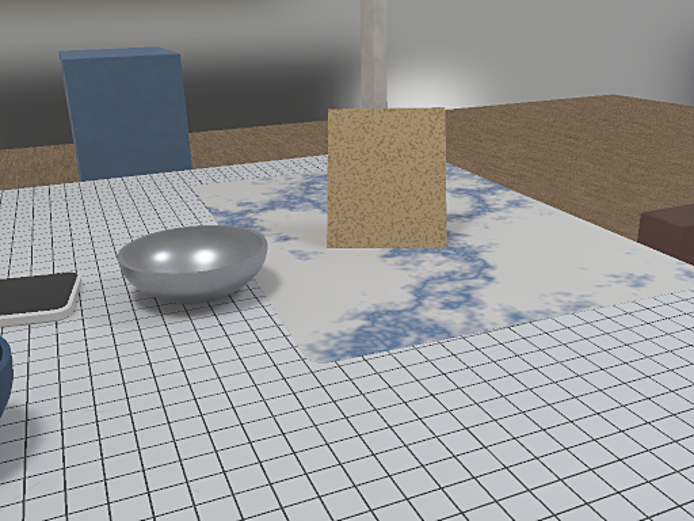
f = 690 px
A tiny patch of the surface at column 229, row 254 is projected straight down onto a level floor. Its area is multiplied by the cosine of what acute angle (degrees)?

47°

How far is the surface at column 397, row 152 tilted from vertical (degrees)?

27°

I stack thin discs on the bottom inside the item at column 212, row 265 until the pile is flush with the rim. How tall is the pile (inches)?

1 inch

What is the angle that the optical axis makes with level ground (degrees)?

21°

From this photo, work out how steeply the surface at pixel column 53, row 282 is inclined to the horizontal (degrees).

0°

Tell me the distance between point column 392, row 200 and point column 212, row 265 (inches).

6 inches

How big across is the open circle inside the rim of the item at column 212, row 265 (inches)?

4 inches

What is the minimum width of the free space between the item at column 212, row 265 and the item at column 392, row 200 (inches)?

3 inches

